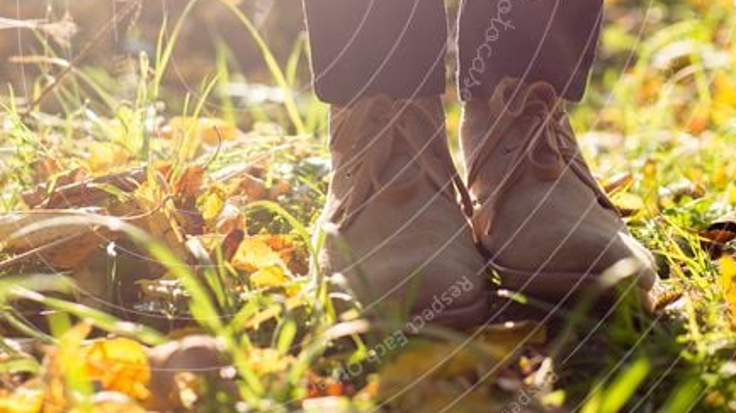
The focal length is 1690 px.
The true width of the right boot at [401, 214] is 0.1 metres.
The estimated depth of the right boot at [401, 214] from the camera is 1.2 metres.
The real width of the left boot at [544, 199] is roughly 0.1 metres.
